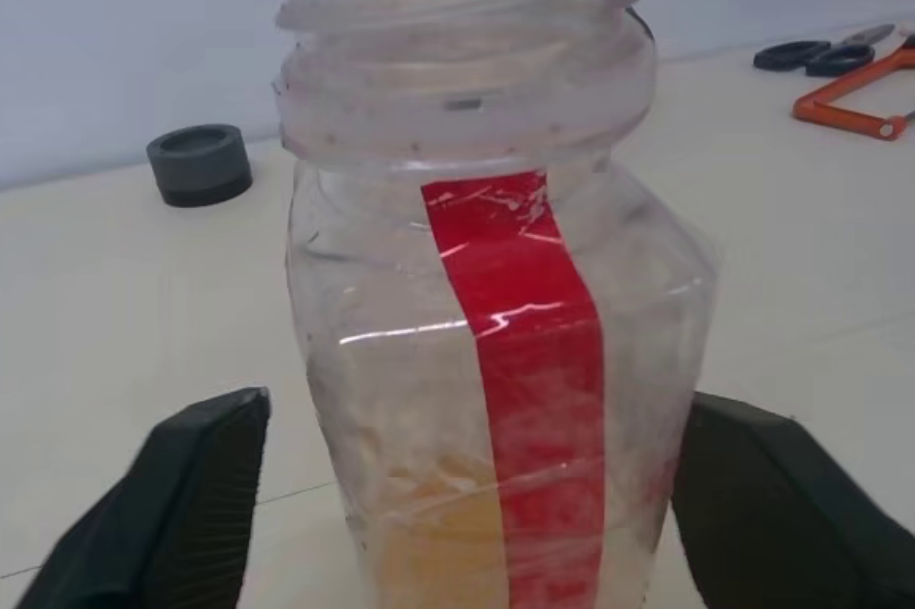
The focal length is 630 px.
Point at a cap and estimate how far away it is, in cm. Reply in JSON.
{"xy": [197, 160], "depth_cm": 39.4}
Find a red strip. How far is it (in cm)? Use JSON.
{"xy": [554, 476], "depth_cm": 6.9}
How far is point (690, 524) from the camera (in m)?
0.082
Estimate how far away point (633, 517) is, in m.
0.082
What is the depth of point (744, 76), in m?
0.499
